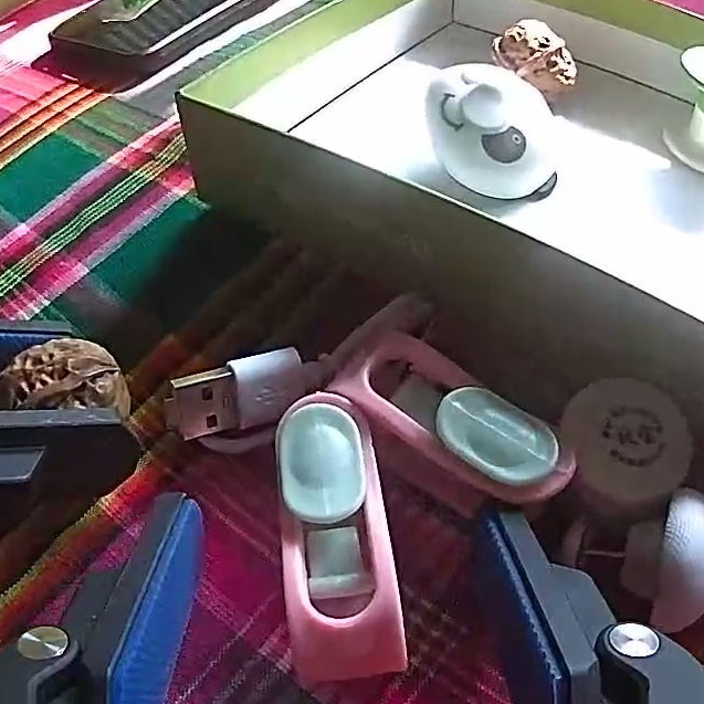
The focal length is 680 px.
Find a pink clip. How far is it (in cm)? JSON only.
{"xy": [348, 633], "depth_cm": 9.7}
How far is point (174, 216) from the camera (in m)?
0.192
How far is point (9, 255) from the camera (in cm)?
19.0
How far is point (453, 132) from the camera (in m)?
0.177
